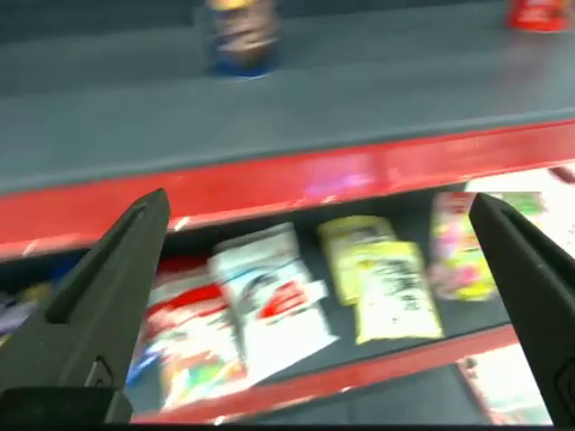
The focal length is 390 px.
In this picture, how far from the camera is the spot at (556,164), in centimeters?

34.3 cm

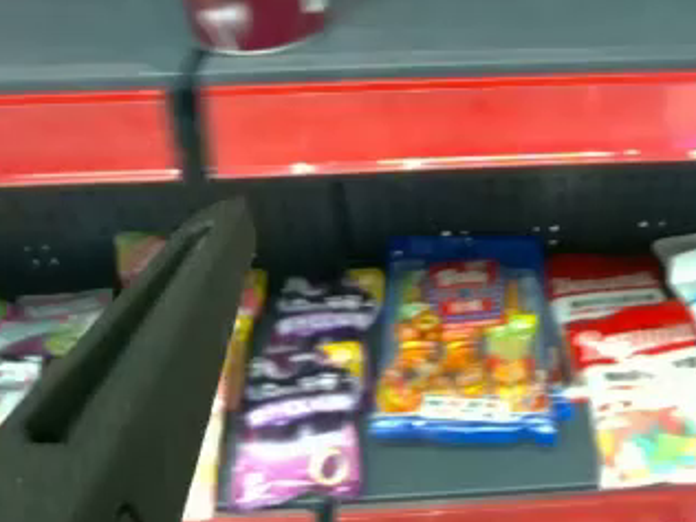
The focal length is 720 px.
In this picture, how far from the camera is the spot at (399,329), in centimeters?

70.8 cm

